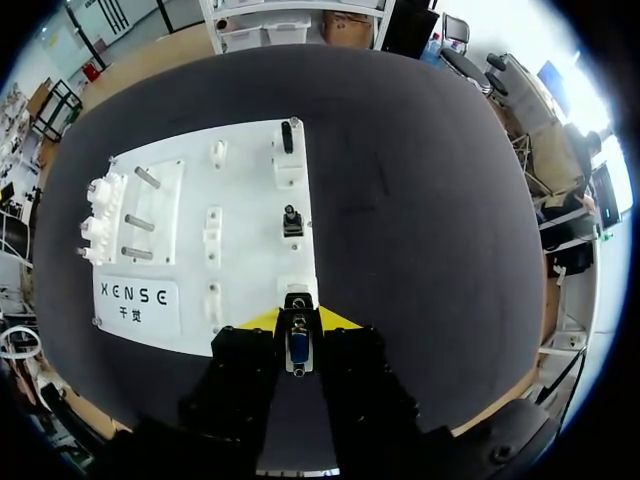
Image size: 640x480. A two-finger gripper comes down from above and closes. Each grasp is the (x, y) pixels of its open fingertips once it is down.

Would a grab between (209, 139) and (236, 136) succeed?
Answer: No

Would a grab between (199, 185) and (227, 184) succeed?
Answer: No

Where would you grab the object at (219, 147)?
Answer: [[206, 154], [233, 153]]

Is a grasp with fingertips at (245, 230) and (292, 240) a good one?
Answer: No

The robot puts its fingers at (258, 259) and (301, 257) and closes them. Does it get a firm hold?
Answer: No

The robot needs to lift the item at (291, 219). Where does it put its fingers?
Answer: [[272, 225], [315, 225]]

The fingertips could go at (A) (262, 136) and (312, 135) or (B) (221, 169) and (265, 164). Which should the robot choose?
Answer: A

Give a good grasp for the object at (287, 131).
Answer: [[265, 156], [310, 153]]

